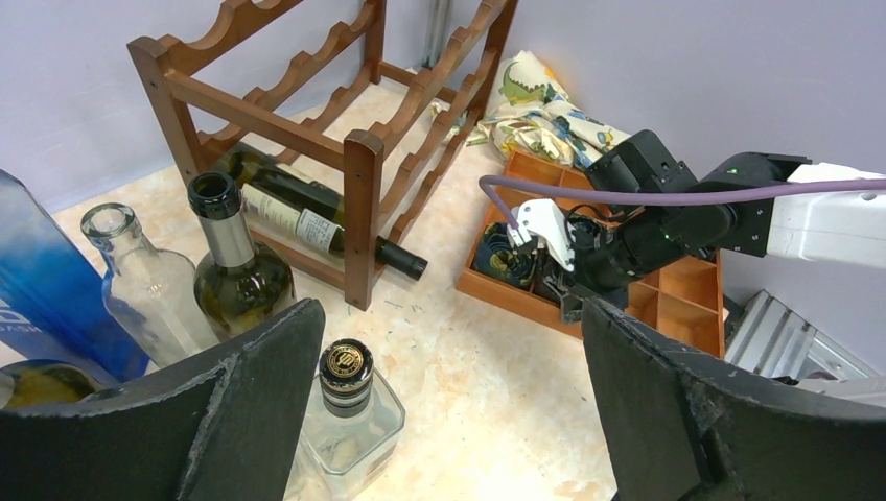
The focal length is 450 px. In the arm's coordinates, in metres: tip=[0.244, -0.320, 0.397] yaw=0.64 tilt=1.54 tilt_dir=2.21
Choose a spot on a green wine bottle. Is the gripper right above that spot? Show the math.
Green wine bottle: pixel (38, 381)
Where the gripper would land: below the image
Gap right in the image: about -0.226 m
Gap up in the image: about 0.028 m
Image right, in the arm's axes = (cos(yaw), sin(yaw)) = (cos(0.64), sin(0.64)) = (0.802, 0.597)
Image up, in the arm's axes = (-sin(yaw), cos(yaw)) = (-0.597, 0.802)
Move = gap right * image right + gap up * image up = -0.226 * (0.802, 0.597) + 0.028 * (-0.597, 0.802) = (-0.198, -0.112) m
Target = tip + move = (0.244, -0.320) + (-0.198, -0.112) = (0.046, -0.432) m
Length of the move = sqrt((-0.198)^2 + (-0.112)^2) = 0.227 m
Lined up (within 0.02 m)? 0.227 >= 0.02, so no
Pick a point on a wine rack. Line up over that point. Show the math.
Wine rack: pixel (167, 60)
Where the gripper would land: below the image
Gap right in the image: about -0.227 m
Gap up in the image: about 0.285 m
Image right, in the arm's axes = (cos(yaw), sin(yaw)) = (cos(0.64), sin(0.64)) = (0.802, 0.597)
Image up, in the arm's axes = (-sin(yaw), cos(yaw)) = (-0.597, 0.802)
Move = gap right * image right + gap up * image up = -0.227 * (0.802, 0.597) + 0.285 * (-0.597, 0.802) = (-0.352, 0.093) m
Target = tip + move = (0.244, -0.320) + (-0.352, 0.093) = (-0.108, -0.227) m
Length of the move = sqrt((-0.352)^2 + 0.093^2) = 0.364 m
Already lined up (within 0.02 m)? 0.364 >= 0.02, so no
